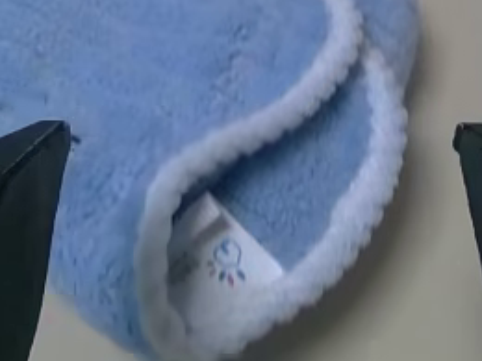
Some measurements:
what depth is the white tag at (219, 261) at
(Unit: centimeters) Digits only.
16.5

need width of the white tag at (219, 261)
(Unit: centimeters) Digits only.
2.2

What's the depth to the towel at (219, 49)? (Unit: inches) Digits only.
7.7

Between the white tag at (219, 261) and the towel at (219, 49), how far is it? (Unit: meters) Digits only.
0.058

